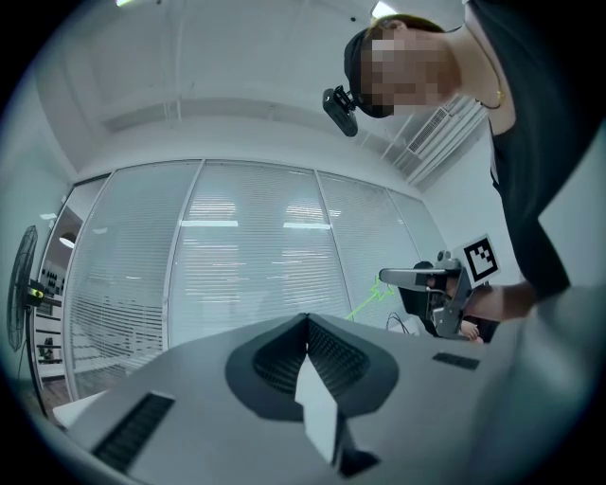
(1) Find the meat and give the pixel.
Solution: no meat visible
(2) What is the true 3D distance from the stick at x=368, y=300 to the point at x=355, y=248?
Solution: 0.410m
